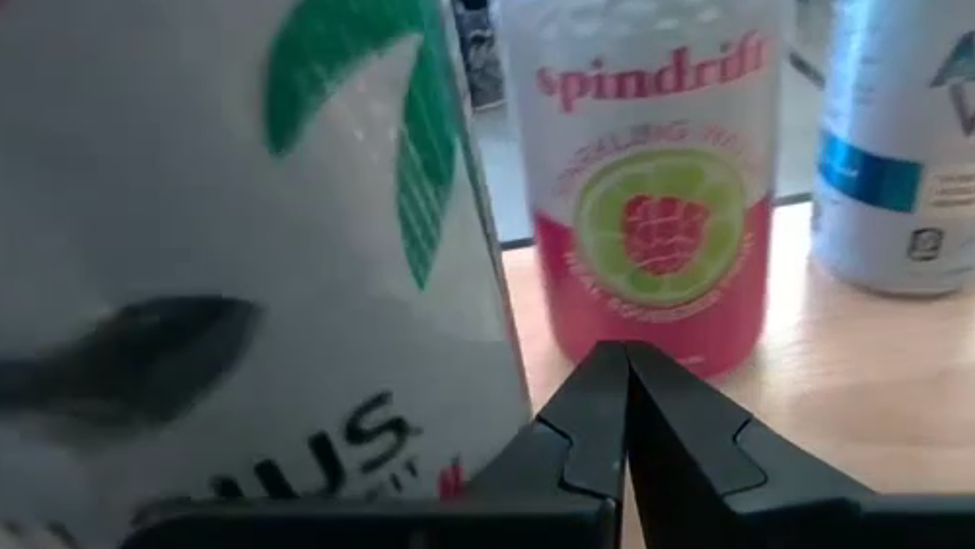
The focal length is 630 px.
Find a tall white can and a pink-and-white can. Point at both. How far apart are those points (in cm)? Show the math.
Tall white can: at (933, 100), depth ≈ 15.9 cm
Pink-and-white can: at (647, 160), depth ≈ 13.0 cm
Difference across the image ≈ 7.9 cm
Depth difference = 15.9 - 13.0 = 2.9 cm
Total distance = sqrt(difference across the image^2 + depth difference^2) = sqrt(7.9^2 + 2.9^2) = 8.4 cm
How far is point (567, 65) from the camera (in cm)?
12.2
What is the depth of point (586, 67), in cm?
12.1
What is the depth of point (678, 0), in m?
0.112
